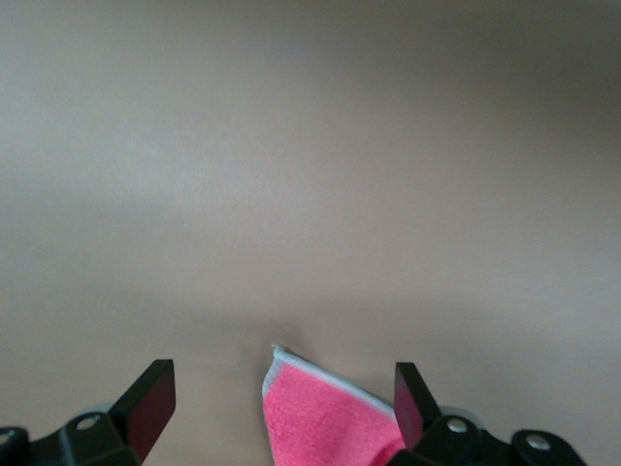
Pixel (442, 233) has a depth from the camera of 0.226 m.
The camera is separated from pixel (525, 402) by 0.219 m.
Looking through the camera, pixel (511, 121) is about 0.228 m away.
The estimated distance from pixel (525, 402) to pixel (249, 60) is 0.268 m.
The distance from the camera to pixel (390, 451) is 0.214 m.
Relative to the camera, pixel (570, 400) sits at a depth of 0.218 m.
